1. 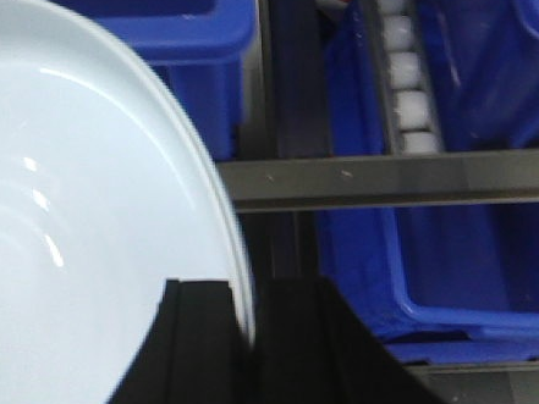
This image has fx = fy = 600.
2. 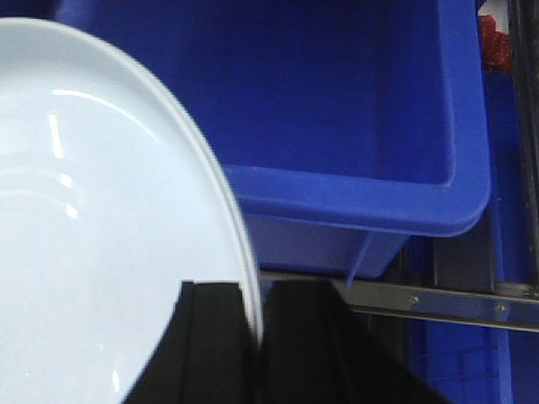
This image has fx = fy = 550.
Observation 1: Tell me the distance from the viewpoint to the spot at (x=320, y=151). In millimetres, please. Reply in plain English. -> It's about 432 mm away.
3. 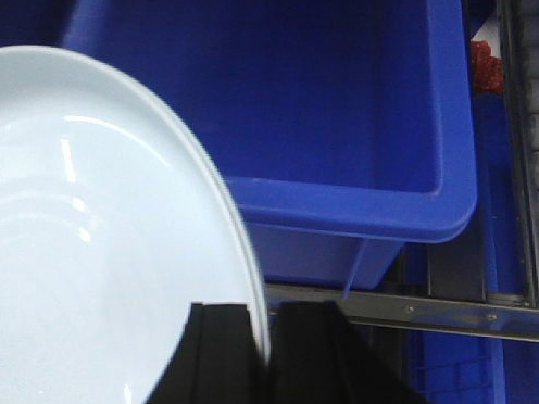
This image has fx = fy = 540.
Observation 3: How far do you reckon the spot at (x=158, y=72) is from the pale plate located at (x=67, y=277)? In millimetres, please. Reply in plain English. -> Around 363 mm, point to point.
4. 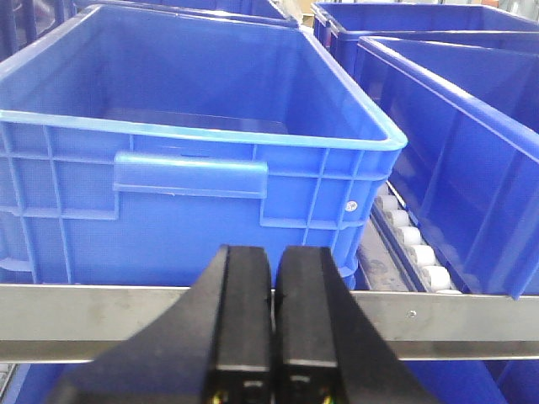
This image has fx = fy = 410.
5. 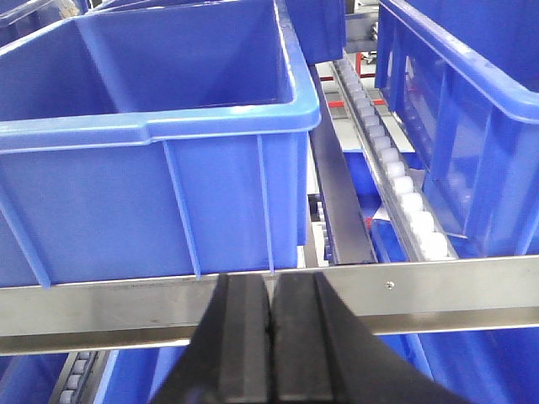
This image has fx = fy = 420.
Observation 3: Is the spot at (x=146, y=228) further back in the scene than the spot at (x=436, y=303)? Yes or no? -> no
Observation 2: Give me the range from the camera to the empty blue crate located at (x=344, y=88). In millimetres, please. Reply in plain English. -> I'd estimate 449 mm.
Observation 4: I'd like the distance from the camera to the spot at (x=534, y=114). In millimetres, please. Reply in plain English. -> Close to 738 mm.
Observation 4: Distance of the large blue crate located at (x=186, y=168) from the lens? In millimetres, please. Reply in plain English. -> It's about 282 mm away.
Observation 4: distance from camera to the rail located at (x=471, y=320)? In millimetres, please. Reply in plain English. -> Roughly 396 mm from the viewpoint.
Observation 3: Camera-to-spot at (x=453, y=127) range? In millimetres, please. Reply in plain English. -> Roughly 249 mm from the viewpoint.
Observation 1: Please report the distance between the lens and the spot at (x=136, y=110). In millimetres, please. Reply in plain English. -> I'd say 139 mm.
